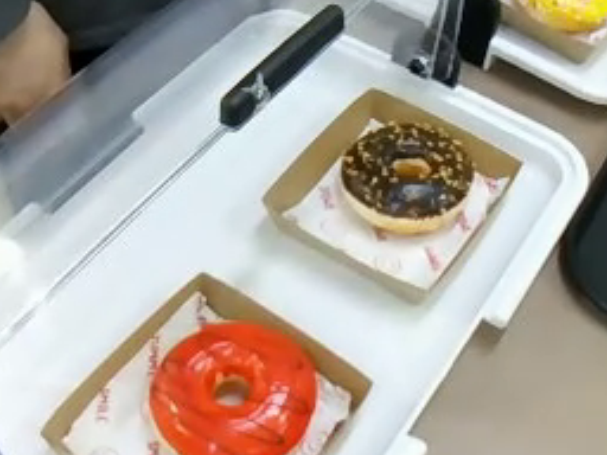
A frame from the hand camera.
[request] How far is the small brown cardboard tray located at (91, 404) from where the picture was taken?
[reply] About 482 mm
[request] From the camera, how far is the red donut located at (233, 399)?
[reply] About 492 mm
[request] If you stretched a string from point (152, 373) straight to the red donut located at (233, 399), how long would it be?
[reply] About 51 mm
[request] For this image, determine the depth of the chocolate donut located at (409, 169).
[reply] About 591 mm
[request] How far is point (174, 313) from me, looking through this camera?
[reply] About 514 mm
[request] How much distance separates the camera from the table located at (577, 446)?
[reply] About 496 mm
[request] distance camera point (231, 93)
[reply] About 377 mm
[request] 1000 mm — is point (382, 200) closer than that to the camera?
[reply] Yes
